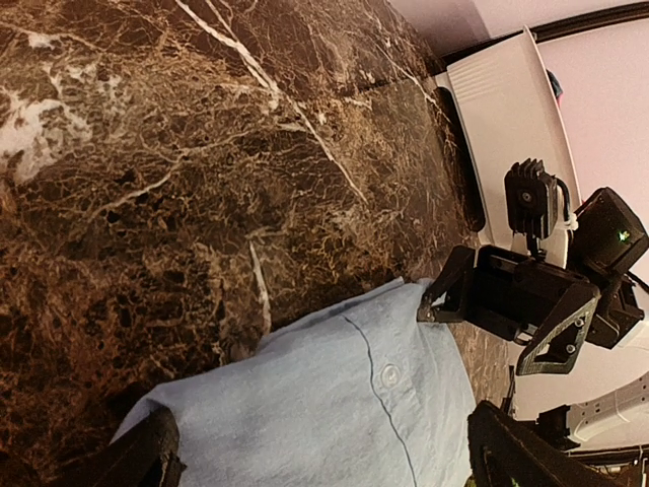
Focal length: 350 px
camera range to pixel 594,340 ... 10.5 inches
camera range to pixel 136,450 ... 2.7 inches
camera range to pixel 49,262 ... 3.0 inches
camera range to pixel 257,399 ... 4.3 inches
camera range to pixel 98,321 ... 3.4 inches
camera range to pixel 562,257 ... 8.8 inches
